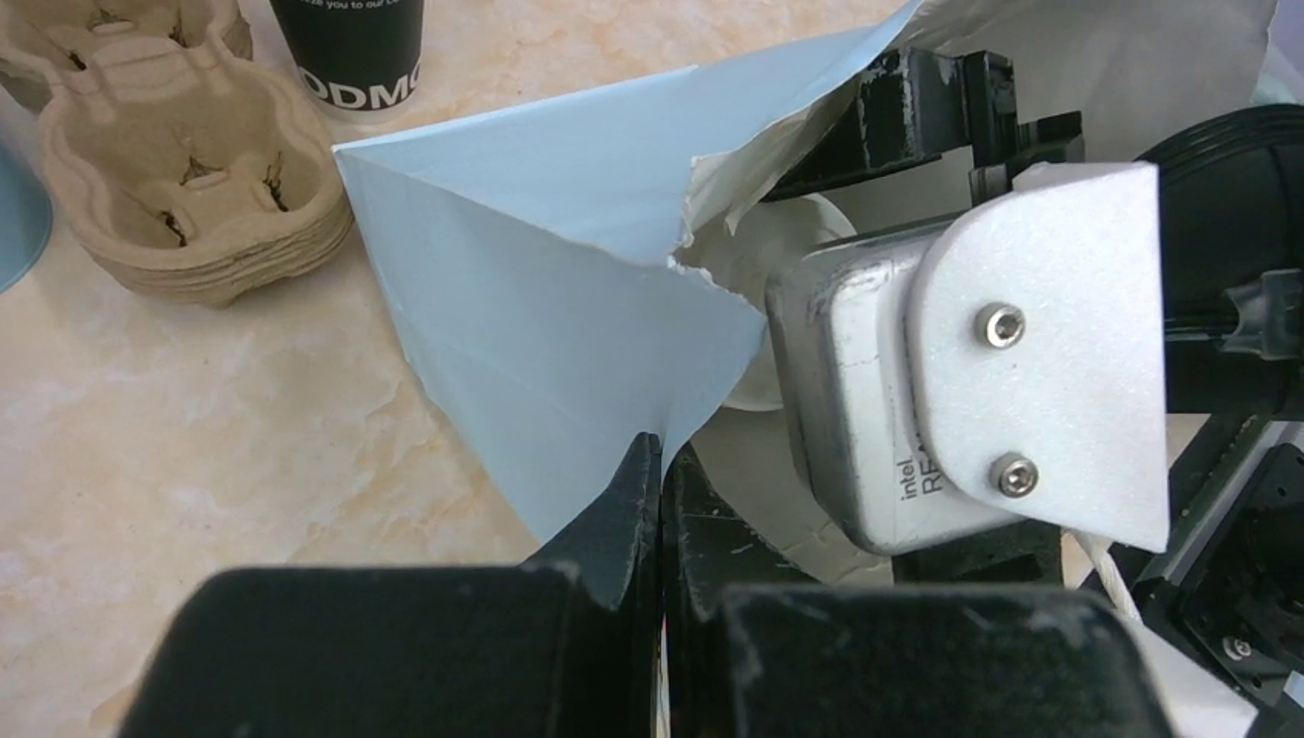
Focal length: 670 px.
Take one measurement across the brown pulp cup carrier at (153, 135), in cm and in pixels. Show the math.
True size ≈ 10.3 cm
Edges: (48, 184), (281, 77)
Size in pixels = √((281 - 48)² + (184 - 77)²) = 256 px
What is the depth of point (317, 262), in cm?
31.0
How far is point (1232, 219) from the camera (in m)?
0.123
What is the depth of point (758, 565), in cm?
8.1
